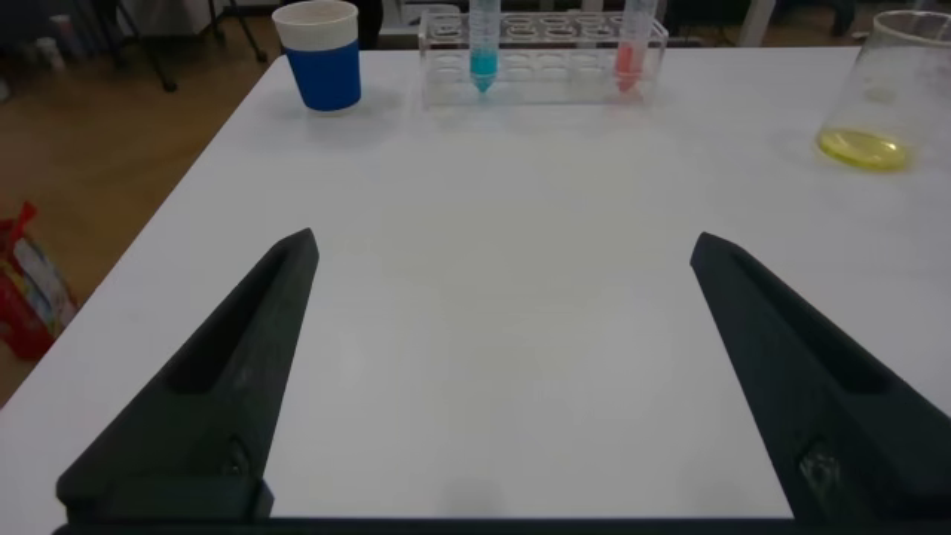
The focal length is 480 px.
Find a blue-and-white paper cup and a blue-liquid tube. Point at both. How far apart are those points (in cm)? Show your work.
Blue-and-white paper cup: at (324, 82), depth ≈ 45.3 cm
Blue-liquid tube: at (486, 61), depth ≈ 46.9 cm
Difference across the image ≈ 15.6 cm
Depth difference = 46.9 - 45.3 = 1.6 cm
Distance = sqrt(difference across the image^2 + depth difference^2) = sqrt(15.6^2 + 1.6^2) = 15.7 cm
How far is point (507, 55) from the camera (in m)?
0.542
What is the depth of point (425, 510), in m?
0.214
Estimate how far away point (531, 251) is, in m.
0.337
